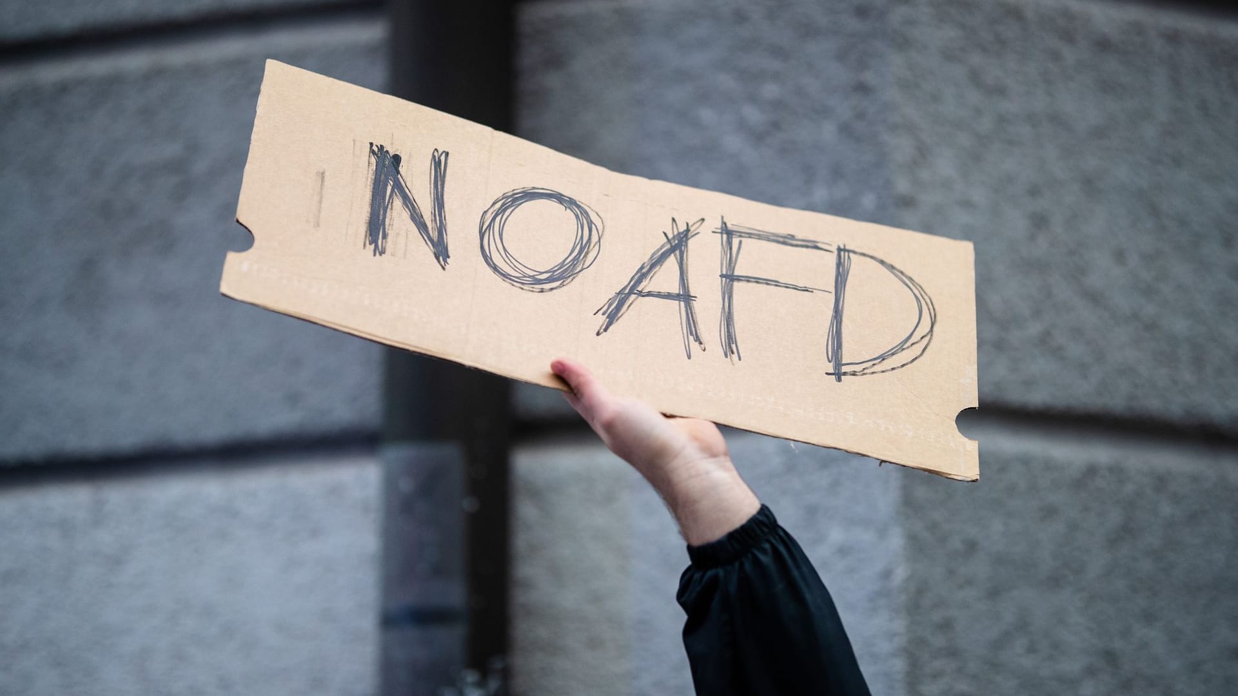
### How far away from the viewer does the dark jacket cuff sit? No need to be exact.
The dark jacket cuff sits about 88 cm away.

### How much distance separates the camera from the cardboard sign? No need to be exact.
Its depth is about 90 cm.

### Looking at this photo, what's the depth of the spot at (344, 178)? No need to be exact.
It's about 85 cm away.

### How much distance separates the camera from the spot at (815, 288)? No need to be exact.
It's roughly 94 cm from the lens.

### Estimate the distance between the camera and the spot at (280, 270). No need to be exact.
It's 81 cm away.

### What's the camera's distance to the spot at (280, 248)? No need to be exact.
It's roughly 81 cm from the lens.

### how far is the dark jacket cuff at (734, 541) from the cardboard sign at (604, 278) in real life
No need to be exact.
Estimated: 24 cm.

